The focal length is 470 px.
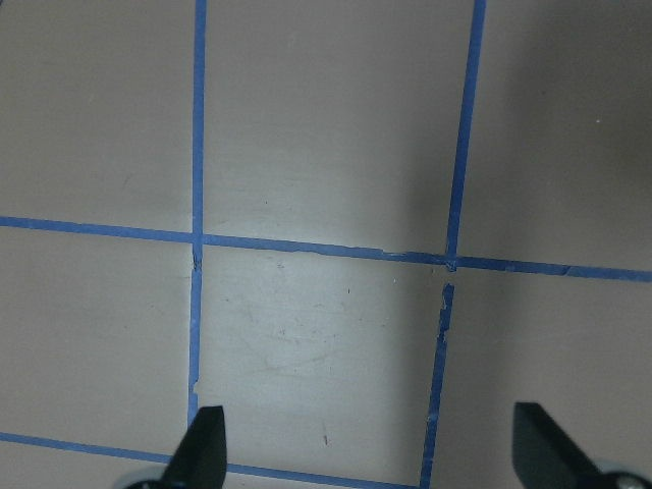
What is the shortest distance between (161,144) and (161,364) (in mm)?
215

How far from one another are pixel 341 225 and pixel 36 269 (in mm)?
305

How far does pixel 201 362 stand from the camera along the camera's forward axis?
18.34 inches

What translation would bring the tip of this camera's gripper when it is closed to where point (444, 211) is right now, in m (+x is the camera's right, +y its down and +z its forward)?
(0.091, -0.089, 0.260)

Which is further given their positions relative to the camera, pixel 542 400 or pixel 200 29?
pixel 542 400

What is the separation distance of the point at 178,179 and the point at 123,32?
13.7 centimetres

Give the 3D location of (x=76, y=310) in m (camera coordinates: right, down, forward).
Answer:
(-0.250, 0.063, 0.468)

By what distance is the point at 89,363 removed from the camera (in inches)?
18.78

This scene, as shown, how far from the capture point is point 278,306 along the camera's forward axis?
0.449 m

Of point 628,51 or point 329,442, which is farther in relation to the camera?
point 329,442

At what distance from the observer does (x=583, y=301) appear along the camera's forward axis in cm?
42.3

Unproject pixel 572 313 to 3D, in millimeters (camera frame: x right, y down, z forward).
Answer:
(219, 60, 426)

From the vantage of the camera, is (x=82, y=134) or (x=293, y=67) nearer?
(x=293, y=67)

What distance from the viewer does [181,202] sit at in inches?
17.33

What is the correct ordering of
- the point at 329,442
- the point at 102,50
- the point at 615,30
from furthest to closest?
the point at 329,442, the point at 102,50, the point at 615,30

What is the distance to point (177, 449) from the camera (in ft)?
0.396

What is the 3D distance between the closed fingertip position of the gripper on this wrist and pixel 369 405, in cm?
31.4

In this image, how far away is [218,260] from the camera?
0.446m

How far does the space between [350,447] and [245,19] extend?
41.0cm

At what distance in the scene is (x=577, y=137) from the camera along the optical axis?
400mm

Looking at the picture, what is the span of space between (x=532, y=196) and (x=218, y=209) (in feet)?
0.921

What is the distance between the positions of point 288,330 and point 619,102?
0.350 metres

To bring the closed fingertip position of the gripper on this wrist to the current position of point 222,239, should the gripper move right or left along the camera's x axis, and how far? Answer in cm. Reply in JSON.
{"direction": "left", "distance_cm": 11.2}

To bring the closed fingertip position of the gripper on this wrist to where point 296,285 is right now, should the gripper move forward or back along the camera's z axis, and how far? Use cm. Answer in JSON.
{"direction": "forward", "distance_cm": 28.3}

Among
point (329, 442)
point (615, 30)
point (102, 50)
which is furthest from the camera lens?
point (329, 442)

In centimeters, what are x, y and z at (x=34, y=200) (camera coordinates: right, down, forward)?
(-28.3, -4.4, 45.3)

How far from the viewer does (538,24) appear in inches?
15.27
